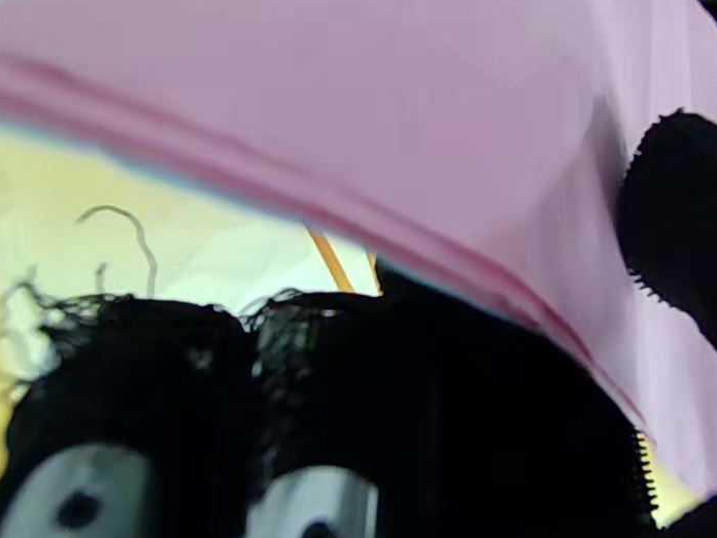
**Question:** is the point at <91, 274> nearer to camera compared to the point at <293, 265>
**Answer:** Yep

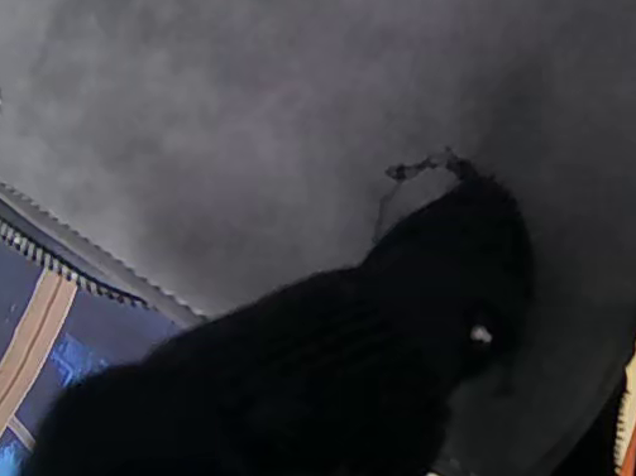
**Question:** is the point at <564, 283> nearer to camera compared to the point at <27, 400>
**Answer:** Yep

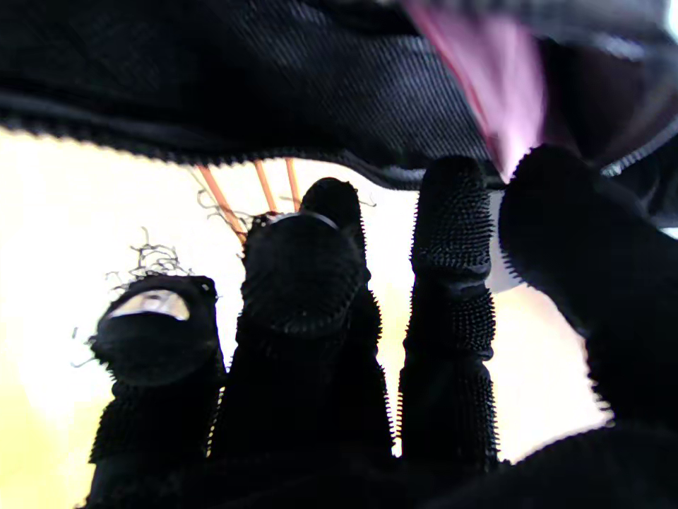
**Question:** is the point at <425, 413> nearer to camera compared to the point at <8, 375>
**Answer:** Yep

